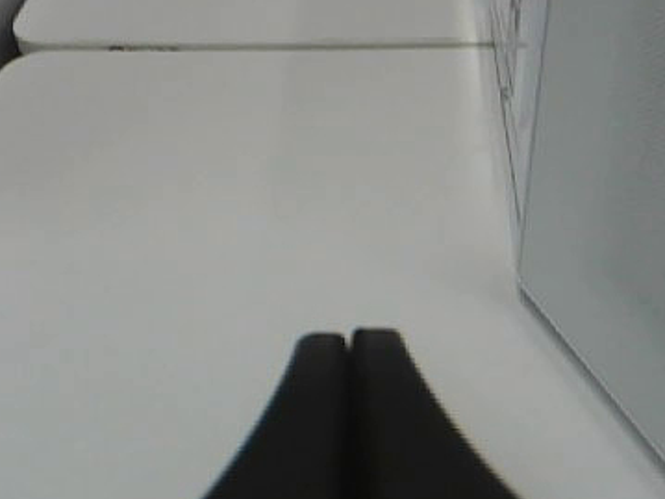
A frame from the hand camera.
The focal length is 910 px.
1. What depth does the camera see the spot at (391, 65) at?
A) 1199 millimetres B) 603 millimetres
B)
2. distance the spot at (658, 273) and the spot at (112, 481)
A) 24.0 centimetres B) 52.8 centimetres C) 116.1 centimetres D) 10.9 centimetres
A)
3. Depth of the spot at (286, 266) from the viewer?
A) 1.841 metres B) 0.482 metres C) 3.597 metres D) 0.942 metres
B)
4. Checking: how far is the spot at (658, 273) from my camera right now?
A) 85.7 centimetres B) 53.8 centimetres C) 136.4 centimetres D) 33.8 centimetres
D)
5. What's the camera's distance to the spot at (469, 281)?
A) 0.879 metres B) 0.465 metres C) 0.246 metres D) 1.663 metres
B)
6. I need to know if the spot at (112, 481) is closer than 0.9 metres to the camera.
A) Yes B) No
A)
